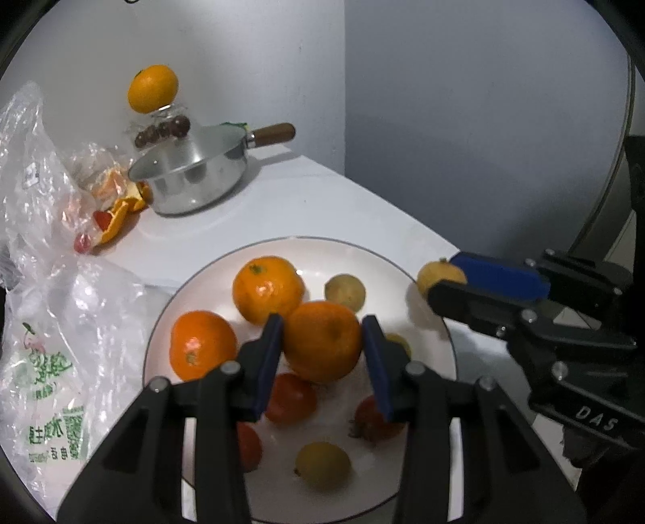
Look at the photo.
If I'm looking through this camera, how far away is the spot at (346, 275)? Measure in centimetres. The camera is 15.5 cm from the spot at (346, 275).
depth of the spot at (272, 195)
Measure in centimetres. It's roughly 28.2 cm from the lens.
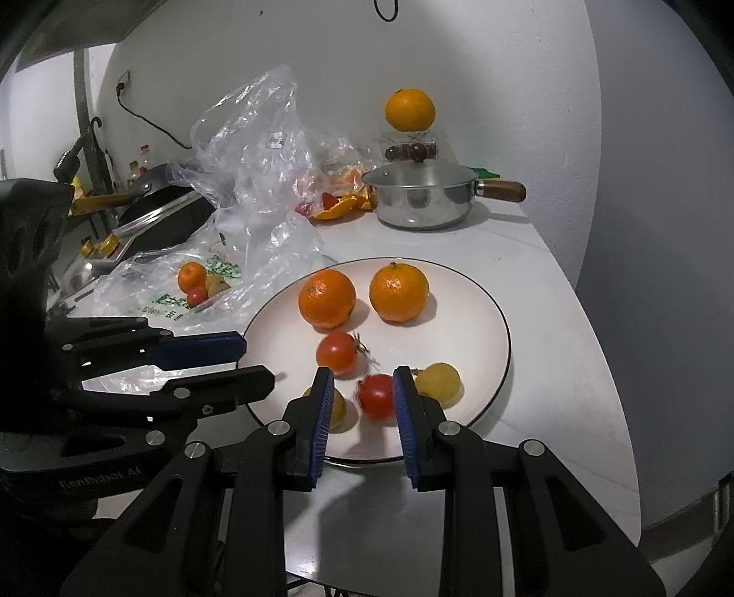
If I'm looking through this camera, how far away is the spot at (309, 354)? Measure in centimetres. The camera is 19.9 cm from the spot at (309, 354).
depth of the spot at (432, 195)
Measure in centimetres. It's roughly 31.7 cm from the lens.
